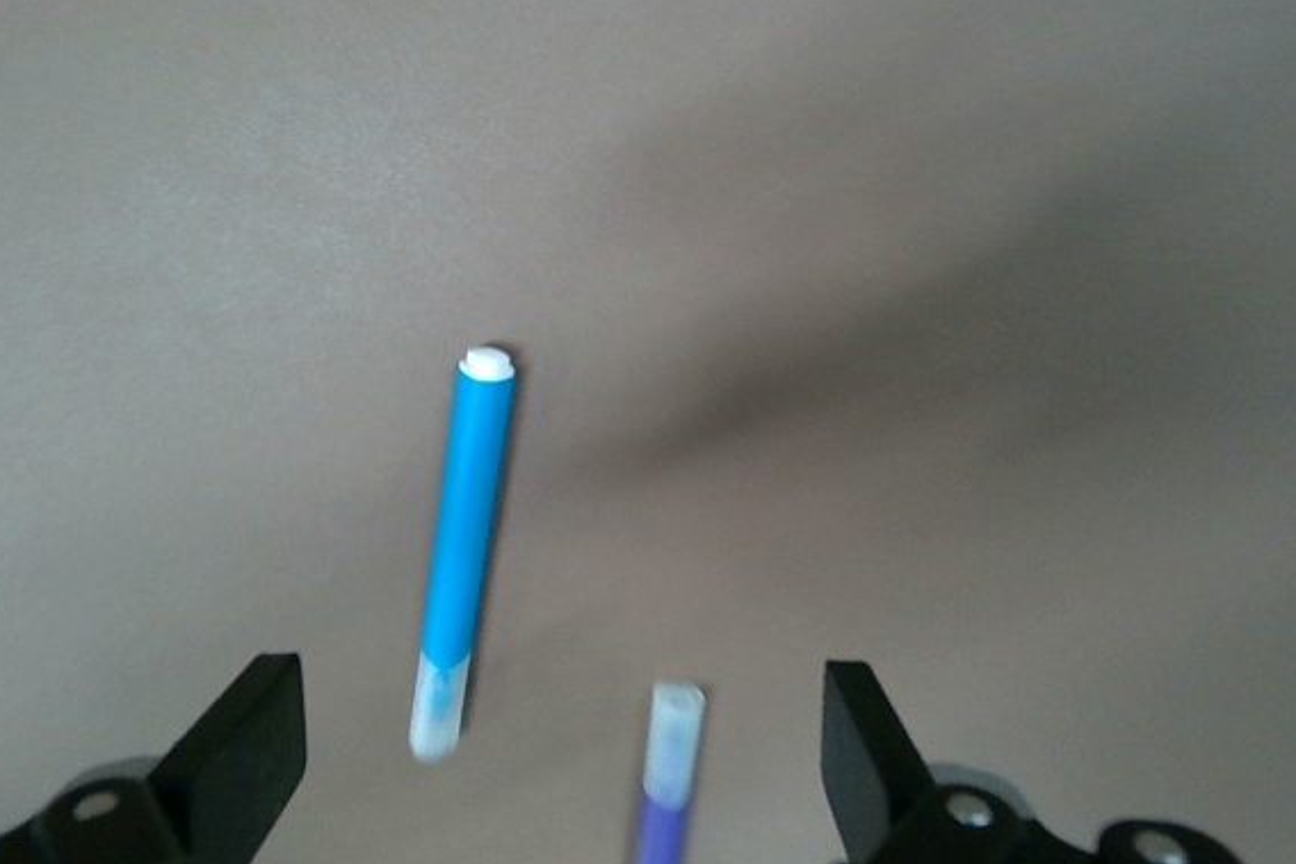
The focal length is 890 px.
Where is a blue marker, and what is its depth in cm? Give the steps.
Pixel: (468, 539)
Edge pixels: (433, 550), (489, 558)
Apparent size = √((489 - 433)² + (558 - 550)²) = 57 px
True size ≈ 1.7 cm
Distance from the camera = focal length · true size / apparent size = 890 · 1.7 / 57 = 26.5 cm
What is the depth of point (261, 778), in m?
0.13
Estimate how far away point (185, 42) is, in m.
0.23
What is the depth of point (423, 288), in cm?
24.9
